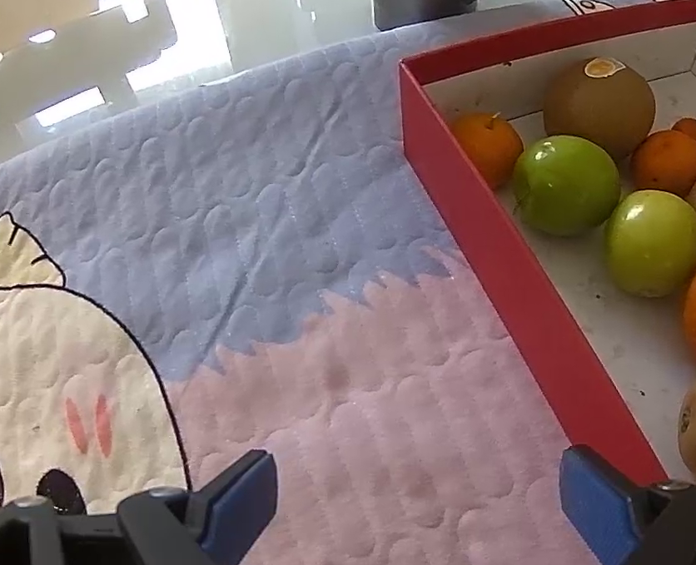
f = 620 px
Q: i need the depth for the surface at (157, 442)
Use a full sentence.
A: Seen from the camera, the surface at (157, 442) lies at a depth of 10.7 inches.
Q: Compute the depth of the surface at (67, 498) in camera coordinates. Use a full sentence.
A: Along the camera's viewing axis, the surface at (67, 498) is 10.2 inches out.
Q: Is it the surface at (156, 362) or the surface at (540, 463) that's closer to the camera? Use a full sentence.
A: Checking the surface at (156, 362) against the surface at (540, 463), the one with less depth is the surface at (540, 463).
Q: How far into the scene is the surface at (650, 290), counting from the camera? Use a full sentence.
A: Along the camera's viewing axis, the surface at (650, 290) is 10.2 inches out.
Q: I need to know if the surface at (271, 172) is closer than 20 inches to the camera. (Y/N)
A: Y
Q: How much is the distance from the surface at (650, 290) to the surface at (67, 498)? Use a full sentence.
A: Between the surface at (650, 290) and the surface at (67, 498), the distance is 11.3 inches.
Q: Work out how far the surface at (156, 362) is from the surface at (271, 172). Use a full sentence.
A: The Euclidean distance from the surface at (156, 362) to the surface at (271, 172) measures 4.8 inches.
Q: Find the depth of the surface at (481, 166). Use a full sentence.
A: The range from the camera to the surface at (481, 166) is 11.8 inches.
